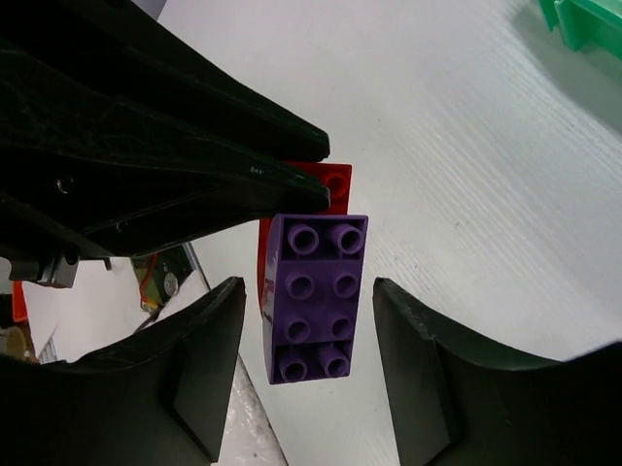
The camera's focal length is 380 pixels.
If I drew a straight line from the surface at 472,195 to the surface at 333,27, how long would it be (mm)?
201

camera to the surface at 51,140 distance pls
[mm]
79

Which has the lower depth value, the surface at 472,195 or the surface at 562,254?
surface at 562,254

